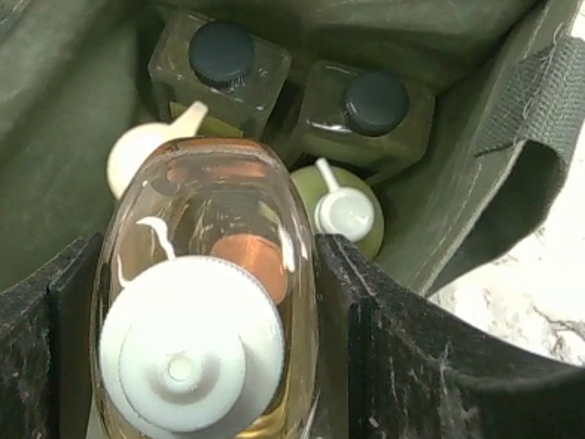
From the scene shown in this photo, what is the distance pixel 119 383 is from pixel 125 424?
1.9 cm

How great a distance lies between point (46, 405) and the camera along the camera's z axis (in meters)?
0.093

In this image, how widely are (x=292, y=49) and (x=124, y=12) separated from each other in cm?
9.8

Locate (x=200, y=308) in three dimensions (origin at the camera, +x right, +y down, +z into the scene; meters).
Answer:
(-0.016, 0.015, 0.100)

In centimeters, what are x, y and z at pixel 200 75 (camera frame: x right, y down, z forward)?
(-5.0, -7.7, 30.6)

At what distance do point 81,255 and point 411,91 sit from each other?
0.820ft

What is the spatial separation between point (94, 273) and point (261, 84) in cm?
21.7

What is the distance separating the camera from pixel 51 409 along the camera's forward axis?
9.6 centimetres

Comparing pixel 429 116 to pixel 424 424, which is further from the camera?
pixel 429 116

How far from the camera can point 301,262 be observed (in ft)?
0.431

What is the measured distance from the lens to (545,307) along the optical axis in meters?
0.511

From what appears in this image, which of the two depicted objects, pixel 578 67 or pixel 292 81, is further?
pixel 292 81

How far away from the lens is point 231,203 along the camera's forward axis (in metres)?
0.126

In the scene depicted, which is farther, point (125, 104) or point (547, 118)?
point (125, 104)

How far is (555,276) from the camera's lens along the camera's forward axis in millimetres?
515

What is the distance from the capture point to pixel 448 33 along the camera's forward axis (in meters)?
0.271

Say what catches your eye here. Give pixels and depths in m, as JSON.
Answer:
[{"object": "white cap", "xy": [200, 332], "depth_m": 0.098}]

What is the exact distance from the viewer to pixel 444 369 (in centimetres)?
6.7
